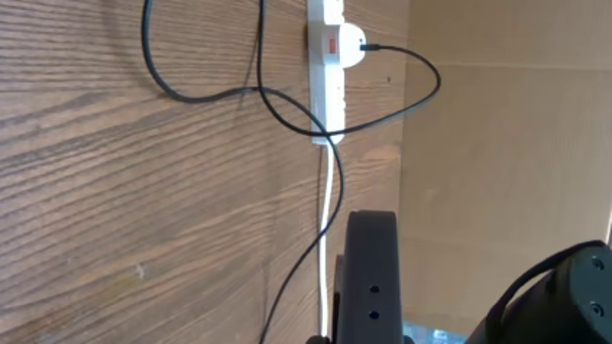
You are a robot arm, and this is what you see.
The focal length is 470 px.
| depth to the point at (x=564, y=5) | 828 mm |
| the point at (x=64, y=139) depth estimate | 310 mm |
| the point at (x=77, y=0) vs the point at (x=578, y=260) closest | the point at (x=578, y=260) |
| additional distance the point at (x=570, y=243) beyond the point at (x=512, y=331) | 661 mm |
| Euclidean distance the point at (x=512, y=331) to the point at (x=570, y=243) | 786 mm |
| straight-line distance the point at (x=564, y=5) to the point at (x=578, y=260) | 789 mm |
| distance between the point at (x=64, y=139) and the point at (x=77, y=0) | 87 mm |
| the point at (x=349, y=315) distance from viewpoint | 83 mm |
